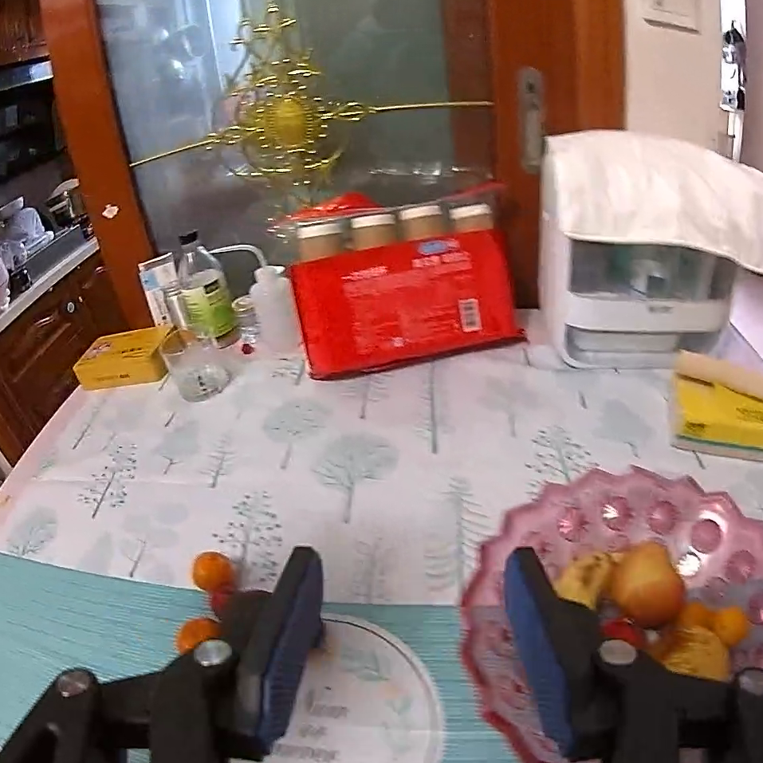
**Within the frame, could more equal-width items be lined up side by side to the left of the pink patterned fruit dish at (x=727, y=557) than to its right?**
yes

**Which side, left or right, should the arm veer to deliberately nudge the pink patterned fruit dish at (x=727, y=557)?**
right

